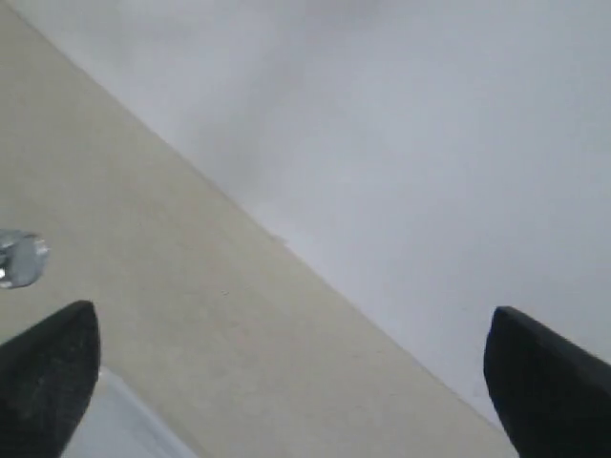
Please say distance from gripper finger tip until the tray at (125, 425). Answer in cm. 31.4 centimeters
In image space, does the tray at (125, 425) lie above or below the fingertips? below
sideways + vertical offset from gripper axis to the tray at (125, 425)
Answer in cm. left by 13.5 centimeters and down by 21.4 centimeters
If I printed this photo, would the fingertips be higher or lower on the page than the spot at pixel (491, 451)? higher
